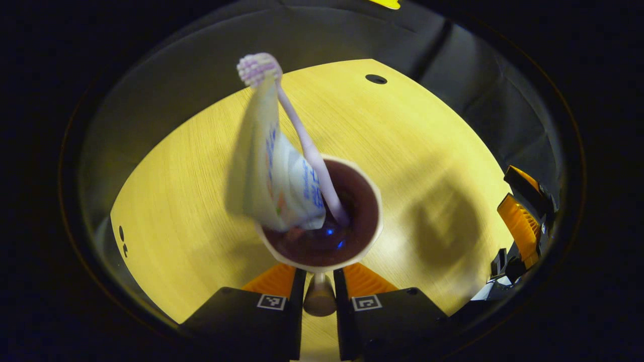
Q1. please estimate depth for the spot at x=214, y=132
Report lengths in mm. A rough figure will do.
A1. roughly 226 mm

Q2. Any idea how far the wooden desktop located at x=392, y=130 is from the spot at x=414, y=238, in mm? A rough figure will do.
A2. roughly 189 mm

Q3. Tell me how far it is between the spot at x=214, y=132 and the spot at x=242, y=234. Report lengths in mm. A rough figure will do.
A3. roughly 202 mm

